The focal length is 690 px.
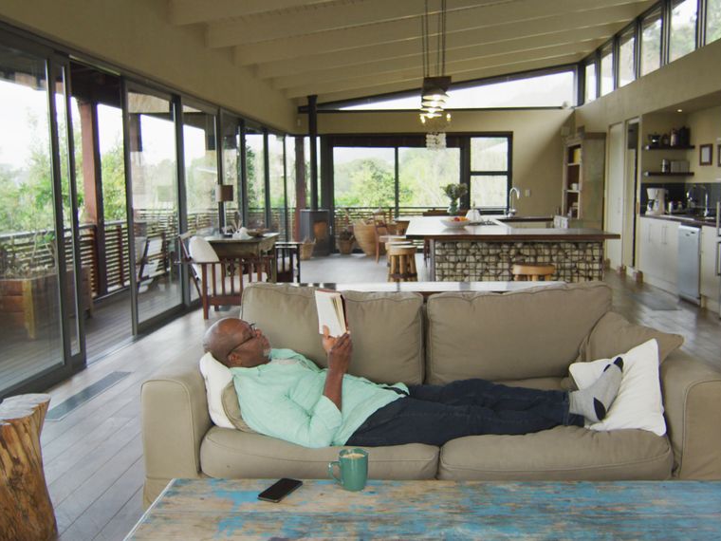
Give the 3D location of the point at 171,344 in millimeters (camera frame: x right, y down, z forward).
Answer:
(-1692, 659, 6262)

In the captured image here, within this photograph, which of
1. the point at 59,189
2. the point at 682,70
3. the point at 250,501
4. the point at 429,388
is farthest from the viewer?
the point at 682,70

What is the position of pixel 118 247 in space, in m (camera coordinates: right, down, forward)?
(-2.93, -0.28, 8.49)

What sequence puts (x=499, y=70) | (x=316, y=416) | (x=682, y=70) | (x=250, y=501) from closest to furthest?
(x=250, y=501), (x=316, y=416), (x=682, y=70), (x=499, y=70)

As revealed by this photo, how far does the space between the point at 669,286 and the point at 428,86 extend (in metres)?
4.35

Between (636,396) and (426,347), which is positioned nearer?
(636,396)

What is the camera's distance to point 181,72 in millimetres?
7116

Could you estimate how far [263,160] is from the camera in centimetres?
1145

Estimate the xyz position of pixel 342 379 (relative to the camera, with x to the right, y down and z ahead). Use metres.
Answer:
(-0.07, 0.42, 2.66)

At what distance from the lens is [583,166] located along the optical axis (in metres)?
11.4

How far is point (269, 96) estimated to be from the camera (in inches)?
437

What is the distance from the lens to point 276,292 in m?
3.24

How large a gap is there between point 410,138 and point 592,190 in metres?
3.87

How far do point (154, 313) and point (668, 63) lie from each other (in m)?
6.95

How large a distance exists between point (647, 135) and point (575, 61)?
422 centimetres

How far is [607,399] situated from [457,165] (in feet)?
37.4

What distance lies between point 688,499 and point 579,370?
0.98 m

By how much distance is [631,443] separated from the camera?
249 cm

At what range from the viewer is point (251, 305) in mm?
3208

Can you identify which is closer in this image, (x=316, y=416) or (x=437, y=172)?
(x=316, y=416)

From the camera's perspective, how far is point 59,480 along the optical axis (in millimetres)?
3356

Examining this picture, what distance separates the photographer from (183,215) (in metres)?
7.59

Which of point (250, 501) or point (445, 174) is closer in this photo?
point (250, 501)
